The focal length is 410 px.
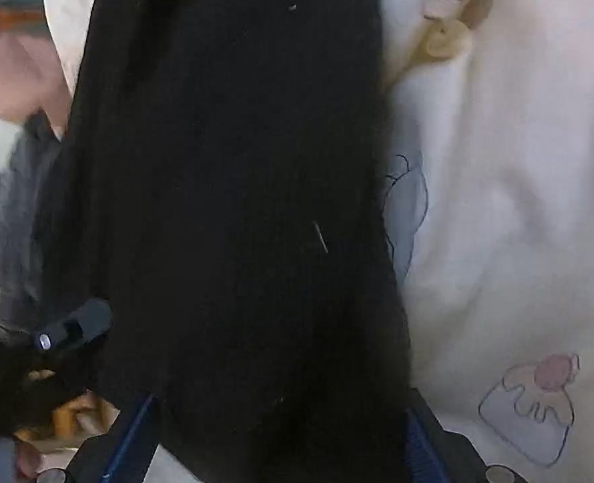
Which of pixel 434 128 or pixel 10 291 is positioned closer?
pixel 434 128

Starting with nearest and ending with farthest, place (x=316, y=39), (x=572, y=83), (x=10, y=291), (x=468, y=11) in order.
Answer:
(x=572, y=83)
(x=468, y=11)
(x=316, y=39)
(x=10, y=291)

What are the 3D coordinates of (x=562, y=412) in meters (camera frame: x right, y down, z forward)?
(0.068, 0.040, 0.080)

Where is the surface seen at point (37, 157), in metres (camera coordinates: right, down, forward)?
(-0.303, -0.108, 0.408)

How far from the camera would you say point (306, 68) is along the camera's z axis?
0.431 feet

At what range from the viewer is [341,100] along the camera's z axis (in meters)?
0.127

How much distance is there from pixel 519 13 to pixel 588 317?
0.084 m

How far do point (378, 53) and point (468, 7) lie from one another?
0.119ft

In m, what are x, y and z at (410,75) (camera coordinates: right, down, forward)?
(0.036, -0.054, 0.121)

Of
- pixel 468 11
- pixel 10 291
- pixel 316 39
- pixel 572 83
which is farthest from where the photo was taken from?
pixel 10 291

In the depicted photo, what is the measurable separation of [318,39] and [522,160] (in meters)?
0.079

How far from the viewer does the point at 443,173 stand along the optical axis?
11.0cm

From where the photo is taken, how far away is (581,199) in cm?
8.0

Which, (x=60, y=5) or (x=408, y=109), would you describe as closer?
(x=408, y=109)

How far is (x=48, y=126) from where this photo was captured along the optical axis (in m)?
0.445

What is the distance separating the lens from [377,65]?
0.129 m

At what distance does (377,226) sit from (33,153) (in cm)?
45.3

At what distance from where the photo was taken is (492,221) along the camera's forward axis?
0.100 metres

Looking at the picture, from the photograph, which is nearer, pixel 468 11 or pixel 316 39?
pixel 468 11

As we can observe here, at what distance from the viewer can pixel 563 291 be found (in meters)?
0.084

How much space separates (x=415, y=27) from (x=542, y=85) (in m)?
0.049

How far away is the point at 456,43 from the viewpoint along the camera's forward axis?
4.25 inches
